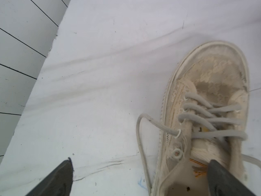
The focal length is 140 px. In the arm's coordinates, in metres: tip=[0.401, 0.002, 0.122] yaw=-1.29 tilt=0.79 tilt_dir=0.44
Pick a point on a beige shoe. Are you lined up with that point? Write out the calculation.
Beige shoe: pixel (209, 84)
Going straight down, the gripper lands at: (147, 150)
Offset right in the picture ~ 0.080 m
Offset up in the picture ~ 0.072 m
Picture right, in the arm's axes = (cos(yaw), sin(yaw)) = (cos(-1.29), sin(-1.29)) = (0.277, -0.961)
Picture up, in the arm's axes = (-sin(yaw), cos(yaw)) = (0.961, 0.277)
Move = offset right * picture right + offset up * picture up = 0.080 * (0.277, -0.961) + 0.072 * (0.961, 0.277) = (0.091, -0.057) m
Target = tip + move = (0.401, 0.002) + (0.091, -0.057) = (0.492, -0.055) m
Length of the move = sqrt(0.091**2 + (-0.057)**2) = 0.107 m
Lined up (within 0.02 m)? 0.107 >= 0.02, so no
